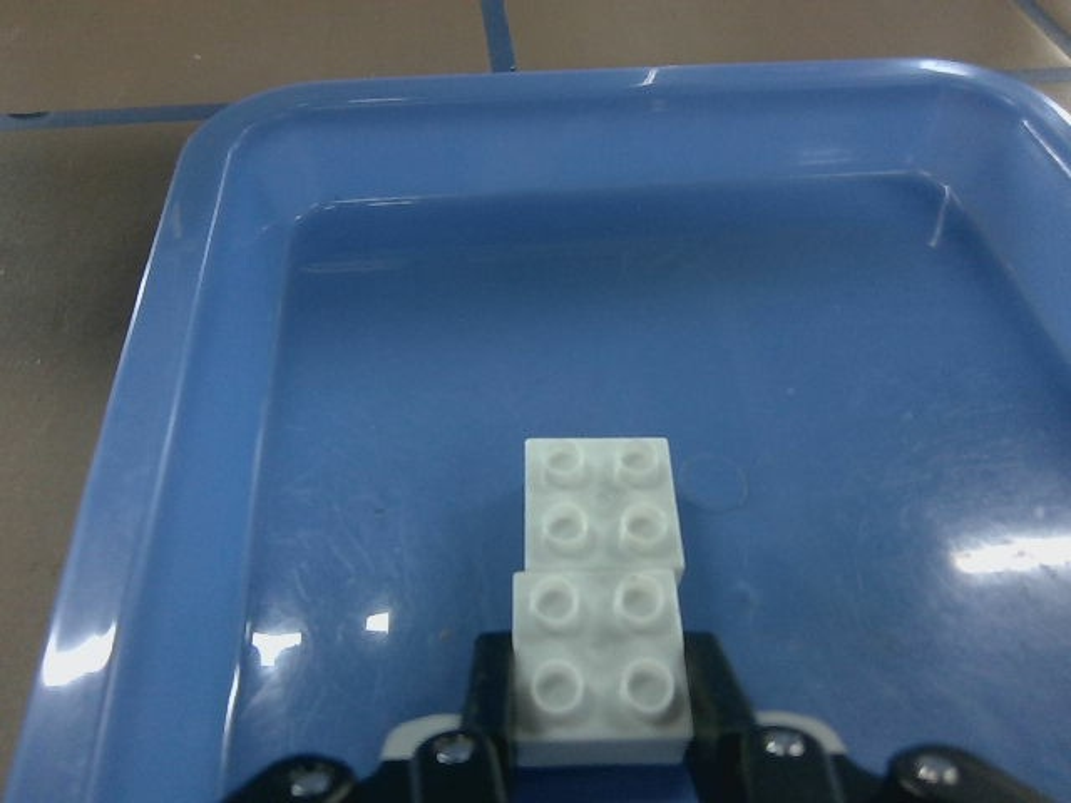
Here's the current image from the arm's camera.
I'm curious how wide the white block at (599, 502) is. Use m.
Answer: 0.031 m.
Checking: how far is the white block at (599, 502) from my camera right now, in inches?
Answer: 6.4 in.
